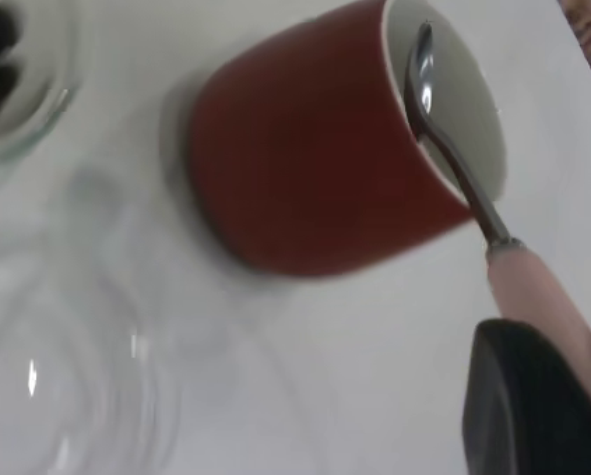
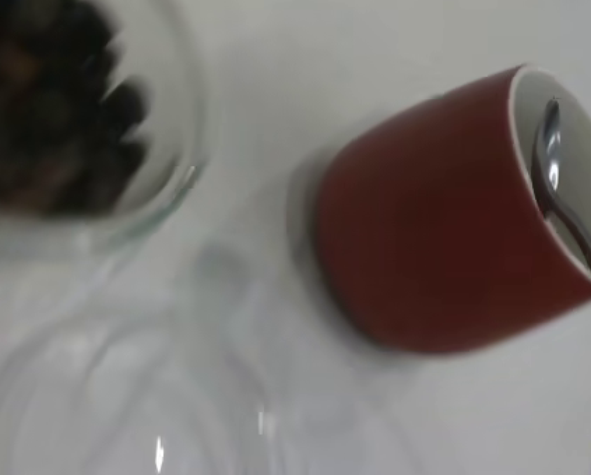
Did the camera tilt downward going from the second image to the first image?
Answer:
yes
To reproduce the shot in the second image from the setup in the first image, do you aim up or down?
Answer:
up
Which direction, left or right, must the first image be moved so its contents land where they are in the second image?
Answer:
right
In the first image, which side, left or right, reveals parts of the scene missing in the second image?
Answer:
right
